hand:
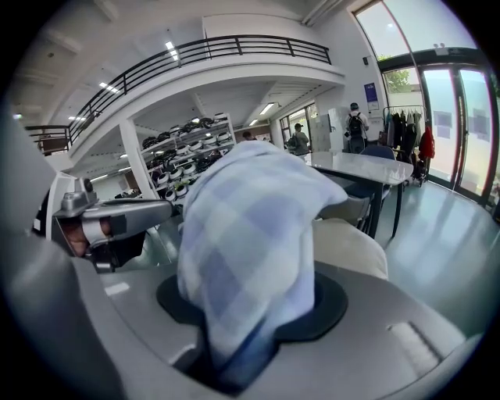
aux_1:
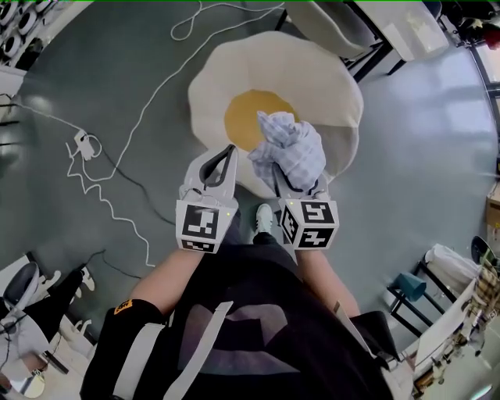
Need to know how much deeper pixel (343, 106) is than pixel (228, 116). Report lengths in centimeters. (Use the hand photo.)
32 centimetres farther.
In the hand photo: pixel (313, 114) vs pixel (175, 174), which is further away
Probably pixel (313, 114).
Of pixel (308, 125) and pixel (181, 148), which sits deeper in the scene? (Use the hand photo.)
It would be pixel (308, 125).
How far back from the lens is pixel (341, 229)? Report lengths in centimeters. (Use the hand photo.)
Roughly 53 centimetres from the viewpoint.
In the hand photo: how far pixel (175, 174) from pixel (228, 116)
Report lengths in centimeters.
Roughly 157 centimetres in a straight line.
